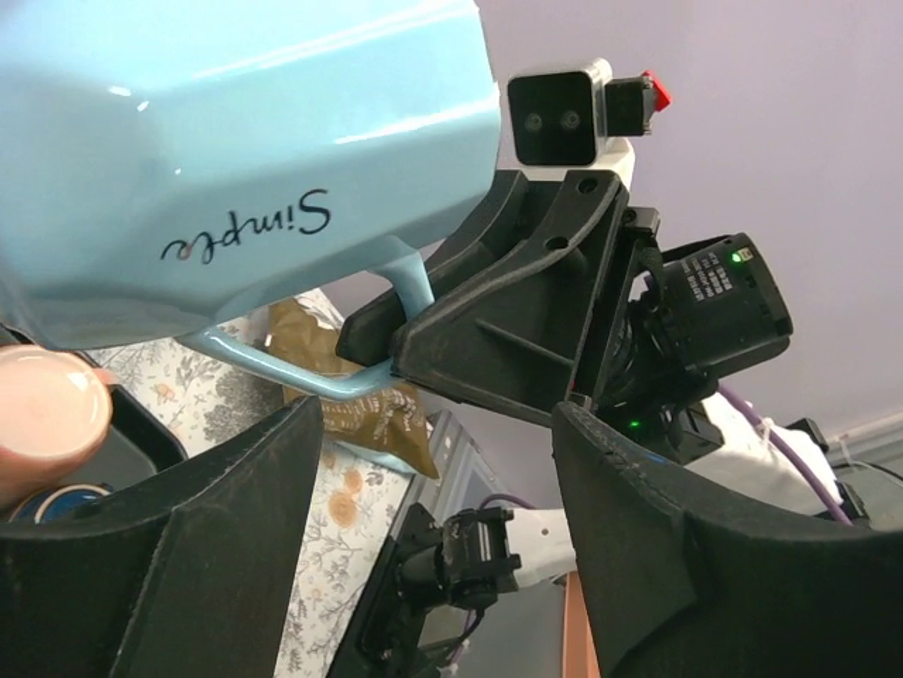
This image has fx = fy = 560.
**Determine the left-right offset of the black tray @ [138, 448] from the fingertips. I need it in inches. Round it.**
left by 10 in

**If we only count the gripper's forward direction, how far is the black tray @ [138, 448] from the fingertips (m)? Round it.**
~0.14 m

